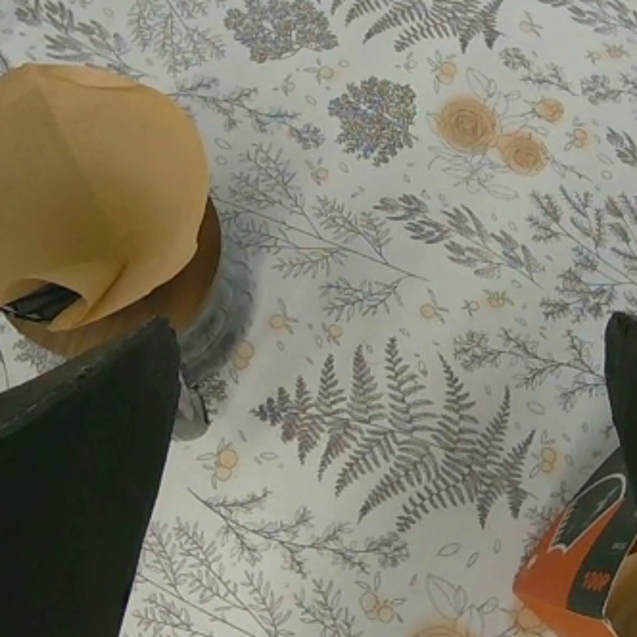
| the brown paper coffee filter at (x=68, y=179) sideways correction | left 0.130 metres |
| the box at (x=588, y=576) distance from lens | 0.314 metres |
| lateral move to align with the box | right 0.082 metres |
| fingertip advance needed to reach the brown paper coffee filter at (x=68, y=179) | 0.132 metres |
